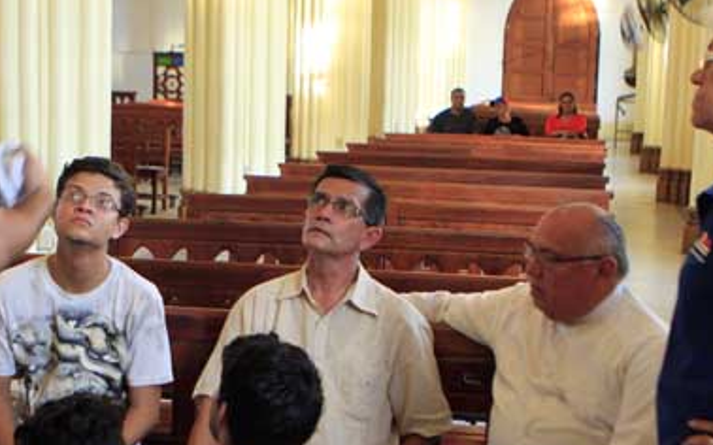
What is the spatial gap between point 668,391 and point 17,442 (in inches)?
47.9

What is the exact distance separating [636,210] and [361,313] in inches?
534

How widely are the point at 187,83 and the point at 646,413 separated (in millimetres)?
9227

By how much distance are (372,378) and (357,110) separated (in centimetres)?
1409

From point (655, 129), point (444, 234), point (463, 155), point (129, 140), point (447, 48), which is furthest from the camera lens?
point (447, 48)

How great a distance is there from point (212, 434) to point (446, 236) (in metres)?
3.08

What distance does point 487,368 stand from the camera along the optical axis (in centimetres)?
362

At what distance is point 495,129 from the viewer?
17.0m

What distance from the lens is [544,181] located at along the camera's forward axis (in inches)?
358

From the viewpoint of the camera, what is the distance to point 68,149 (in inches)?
270

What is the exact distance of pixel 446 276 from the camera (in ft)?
15.8

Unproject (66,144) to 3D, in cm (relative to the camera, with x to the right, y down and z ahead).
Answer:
(-168, -46, 684)

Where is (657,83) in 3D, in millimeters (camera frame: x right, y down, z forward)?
(6119, -2827, 24827)

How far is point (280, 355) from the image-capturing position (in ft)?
7.52

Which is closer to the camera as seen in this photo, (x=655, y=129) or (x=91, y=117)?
(x=91, y=117)

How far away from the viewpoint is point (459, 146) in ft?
40.1

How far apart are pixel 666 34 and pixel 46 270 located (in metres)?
16.8

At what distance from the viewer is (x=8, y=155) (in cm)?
221

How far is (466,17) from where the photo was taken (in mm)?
32242

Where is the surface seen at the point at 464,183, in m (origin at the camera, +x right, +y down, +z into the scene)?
(0.80, -0.29, 8.94)

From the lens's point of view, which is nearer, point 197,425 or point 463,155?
point 197,425

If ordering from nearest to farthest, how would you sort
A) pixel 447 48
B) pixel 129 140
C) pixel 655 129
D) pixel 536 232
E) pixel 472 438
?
pixel 536 232 < pixel 472 438 < pixel 129 140 < pixel 655 129 < pixel 447 48

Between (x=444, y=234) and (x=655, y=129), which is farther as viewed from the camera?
(x=655, y=129)
